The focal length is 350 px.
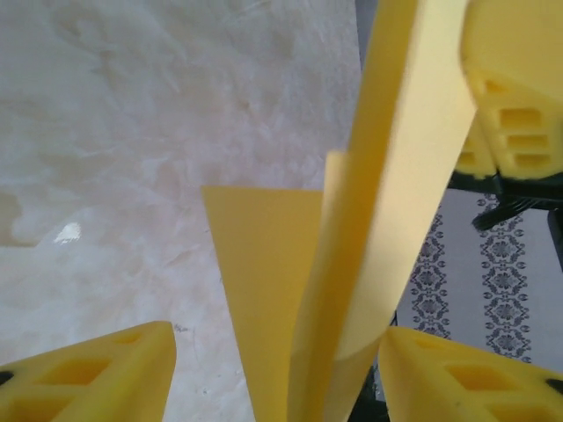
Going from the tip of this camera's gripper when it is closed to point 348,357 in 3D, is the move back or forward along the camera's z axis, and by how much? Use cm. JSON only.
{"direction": "back", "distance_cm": 1.7}

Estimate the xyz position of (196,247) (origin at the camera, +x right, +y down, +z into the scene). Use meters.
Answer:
(-0.056, 0.024, 0.245)

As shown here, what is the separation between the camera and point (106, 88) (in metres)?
0.191

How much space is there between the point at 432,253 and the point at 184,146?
601 millimetres

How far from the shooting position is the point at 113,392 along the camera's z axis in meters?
0.061

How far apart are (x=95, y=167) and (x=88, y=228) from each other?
32 millimetres

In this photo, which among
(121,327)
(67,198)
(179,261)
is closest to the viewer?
(67,198)

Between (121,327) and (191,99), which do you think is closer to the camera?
(121,327)

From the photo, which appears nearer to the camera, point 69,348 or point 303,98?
point 69,348

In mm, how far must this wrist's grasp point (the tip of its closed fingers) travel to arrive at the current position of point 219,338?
183

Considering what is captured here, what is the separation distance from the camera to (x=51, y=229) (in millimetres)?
163

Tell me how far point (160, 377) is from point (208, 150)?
7.88 inches

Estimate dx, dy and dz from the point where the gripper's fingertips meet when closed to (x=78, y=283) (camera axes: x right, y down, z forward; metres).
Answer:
(-0.100, 0.001, 0.079)

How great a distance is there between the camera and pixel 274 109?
13.81 inches

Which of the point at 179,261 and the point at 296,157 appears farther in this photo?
the point at 296,157

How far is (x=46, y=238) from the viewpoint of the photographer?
16.1 centimetres

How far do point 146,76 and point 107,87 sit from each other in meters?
0.031

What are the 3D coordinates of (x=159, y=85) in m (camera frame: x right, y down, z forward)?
(-0.076, -0.083, 0.224)

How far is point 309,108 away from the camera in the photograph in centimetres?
42.2

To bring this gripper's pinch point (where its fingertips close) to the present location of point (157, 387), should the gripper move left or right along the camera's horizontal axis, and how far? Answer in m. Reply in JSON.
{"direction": "left", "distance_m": 0.029}

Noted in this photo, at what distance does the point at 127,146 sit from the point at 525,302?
27.92 inches

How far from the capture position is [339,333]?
73mm

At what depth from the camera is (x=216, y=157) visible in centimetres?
27.0

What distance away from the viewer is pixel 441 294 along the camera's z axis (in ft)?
2.265

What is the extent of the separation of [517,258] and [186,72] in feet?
2.132

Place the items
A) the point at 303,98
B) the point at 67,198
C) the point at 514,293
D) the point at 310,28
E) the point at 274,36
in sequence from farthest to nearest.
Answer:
the point at 514,293 > the point at 310,28 > the point at 303,98 > the point at 274,36 > the point at 67,198

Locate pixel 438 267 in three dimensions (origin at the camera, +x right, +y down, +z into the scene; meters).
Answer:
(0.325, 0.107, 0.688)
